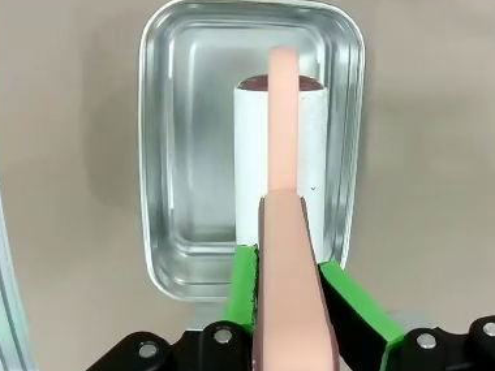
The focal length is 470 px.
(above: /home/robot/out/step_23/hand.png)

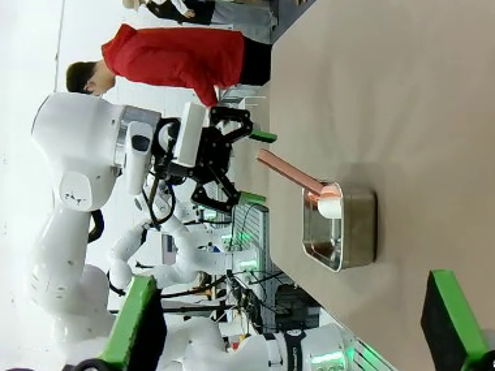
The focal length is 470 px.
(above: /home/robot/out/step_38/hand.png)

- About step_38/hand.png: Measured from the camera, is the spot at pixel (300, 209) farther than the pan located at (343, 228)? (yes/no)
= Yes.
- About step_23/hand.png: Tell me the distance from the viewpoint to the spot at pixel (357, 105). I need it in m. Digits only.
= 0.269
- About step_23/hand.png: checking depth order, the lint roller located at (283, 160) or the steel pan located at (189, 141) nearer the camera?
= lint roller
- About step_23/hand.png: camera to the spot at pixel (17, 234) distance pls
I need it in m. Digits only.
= 0.332
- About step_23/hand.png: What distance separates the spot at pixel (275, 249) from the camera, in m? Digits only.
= 0.141
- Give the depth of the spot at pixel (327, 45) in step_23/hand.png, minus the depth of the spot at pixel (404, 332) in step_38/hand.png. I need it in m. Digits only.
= -0.275
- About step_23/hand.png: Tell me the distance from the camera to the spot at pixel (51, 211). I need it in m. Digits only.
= 0.329
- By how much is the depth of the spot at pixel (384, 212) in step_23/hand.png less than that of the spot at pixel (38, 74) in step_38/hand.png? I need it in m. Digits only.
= 3.902
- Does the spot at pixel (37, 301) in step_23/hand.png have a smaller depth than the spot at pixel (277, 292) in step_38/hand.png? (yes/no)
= Yes.
